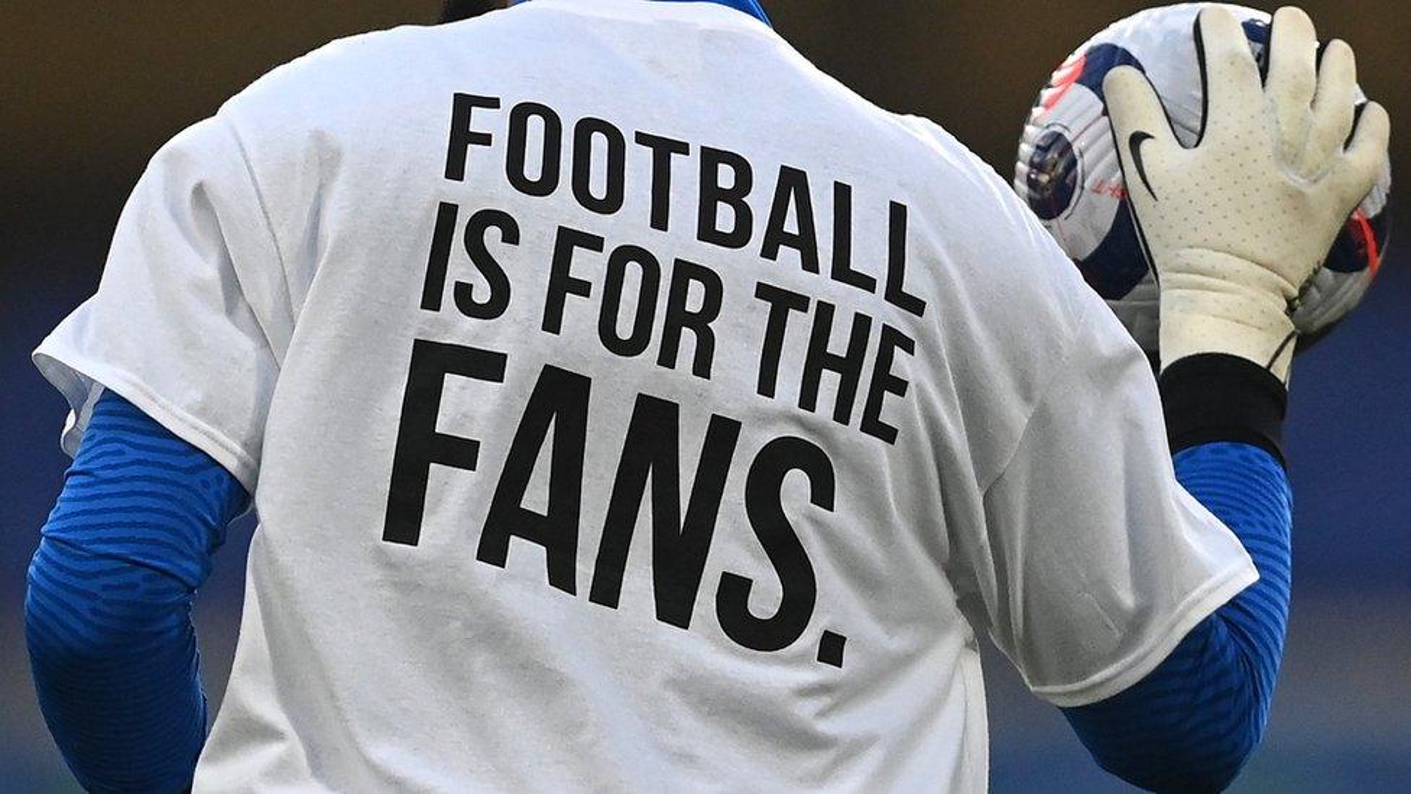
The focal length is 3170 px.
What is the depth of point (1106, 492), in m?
1.717
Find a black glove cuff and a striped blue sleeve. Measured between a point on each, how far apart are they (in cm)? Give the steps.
Black glove cuff: at (1223, 404), depth ≈ 189.0 cm
Striped blue sleeve: at (1217, 654), depth ≈ 175.2 cm
Difference across the image ≈ 14.1 cm
Depth difference = 189.0 - 175.2 = 13.8 cm
Straight-line distance = sqrt(difference across the image^2 + depth difference^2) = sqrt(14.1^2 + 13.8^2) = 19.7 cm
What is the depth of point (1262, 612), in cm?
179.6
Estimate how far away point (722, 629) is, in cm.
162.4
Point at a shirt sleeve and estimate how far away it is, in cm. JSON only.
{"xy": [1096, 532], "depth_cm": 172.2}
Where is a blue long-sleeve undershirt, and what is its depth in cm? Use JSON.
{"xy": [191, 498], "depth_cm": 160.8}
